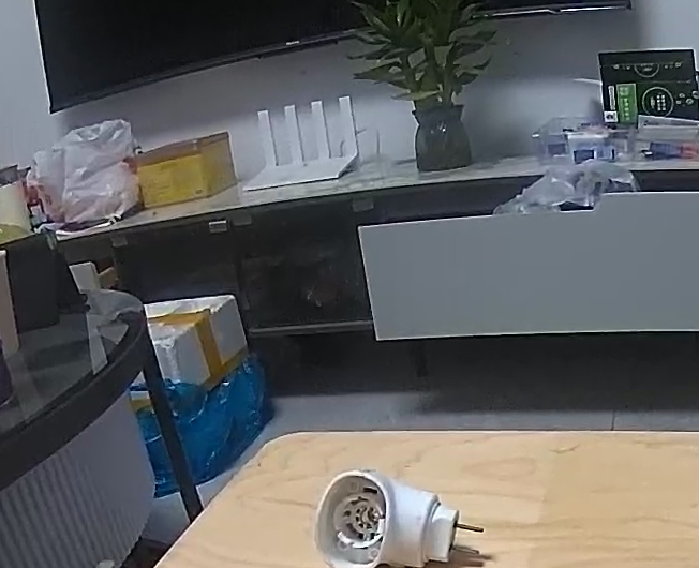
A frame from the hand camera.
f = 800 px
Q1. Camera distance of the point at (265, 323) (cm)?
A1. 157.9 cm or so.

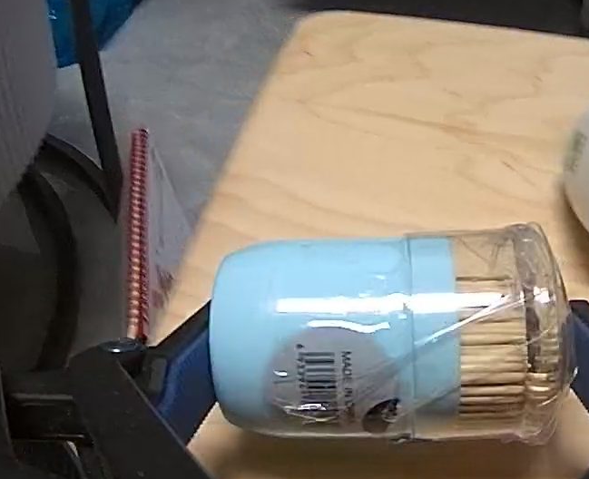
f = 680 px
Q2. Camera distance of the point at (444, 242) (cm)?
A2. 13.8 cm or so.

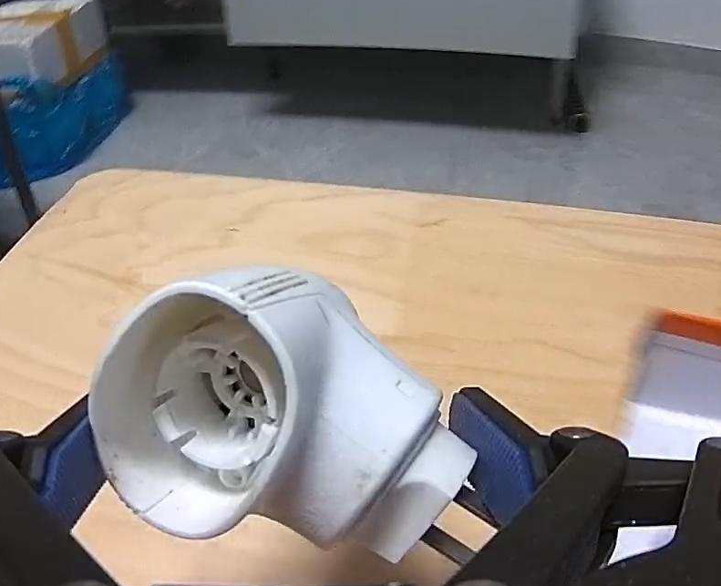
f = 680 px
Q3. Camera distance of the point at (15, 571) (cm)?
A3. 5.9 cm or so.

